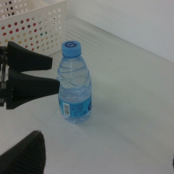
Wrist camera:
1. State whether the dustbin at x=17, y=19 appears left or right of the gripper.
Left.
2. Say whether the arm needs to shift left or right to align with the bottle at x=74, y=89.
Left.
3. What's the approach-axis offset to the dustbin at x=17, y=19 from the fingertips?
40.4 centimeters.
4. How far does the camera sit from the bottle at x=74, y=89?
37.6 centimeters.
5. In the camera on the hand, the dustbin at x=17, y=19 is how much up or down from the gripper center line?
Up 4.7 centimeters.
